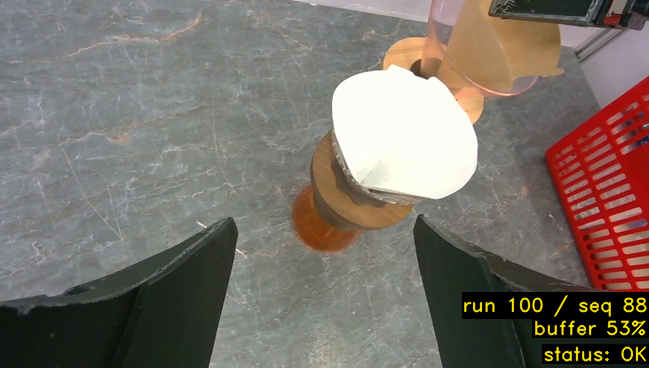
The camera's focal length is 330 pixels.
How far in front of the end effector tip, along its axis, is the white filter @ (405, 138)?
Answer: 0.080 m
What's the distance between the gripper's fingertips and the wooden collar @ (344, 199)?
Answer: 0.125 m
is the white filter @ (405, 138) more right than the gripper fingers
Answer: yep
